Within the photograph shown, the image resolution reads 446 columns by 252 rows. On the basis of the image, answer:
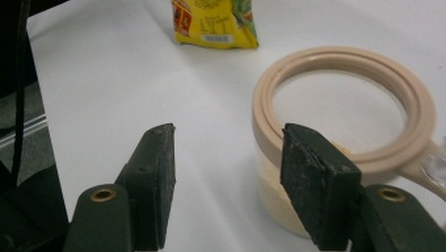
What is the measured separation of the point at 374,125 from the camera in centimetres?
23.4

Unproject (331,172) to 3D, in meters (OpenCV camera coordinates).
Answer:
(0.026, 0.011, 0.071)

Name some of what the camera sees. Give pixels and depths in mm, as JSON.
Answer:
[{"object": "small beige-rimmed jar", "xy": [341, 132], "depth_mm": 234}]

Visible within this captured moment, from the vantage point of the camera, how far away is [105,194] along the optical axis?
7.0 cm

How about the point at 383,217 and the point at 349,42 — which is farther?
the point at 349,42

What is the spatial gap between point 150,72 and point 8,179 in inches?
12.73

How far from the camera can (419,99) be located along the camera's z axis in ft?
0.43

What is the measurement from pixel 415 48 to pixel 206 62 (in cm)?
20.3

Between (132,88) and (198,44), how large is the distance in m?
0.09

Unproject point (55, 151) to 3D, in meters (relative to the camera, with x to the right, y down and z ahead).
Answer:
(-0.158, 0.024, 0.259)

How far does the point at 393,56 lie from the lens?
27.9 centimetres

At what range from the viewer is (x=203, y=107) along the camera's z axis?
0.887 ft

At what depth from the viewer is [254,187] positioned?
21.4 cm

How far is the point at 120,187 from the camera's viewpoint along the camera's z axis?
7.2 cm

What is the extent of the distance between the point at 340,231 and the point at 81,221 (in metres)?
0.06

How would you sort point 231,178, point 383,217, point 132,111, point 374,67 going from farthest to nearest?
point 132,111 > point 231,178 > point 374,67 > point 383,217

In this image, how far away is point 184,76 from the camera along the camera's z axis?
300mm

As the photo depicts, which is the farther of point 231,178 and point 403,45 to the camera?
point 403,45
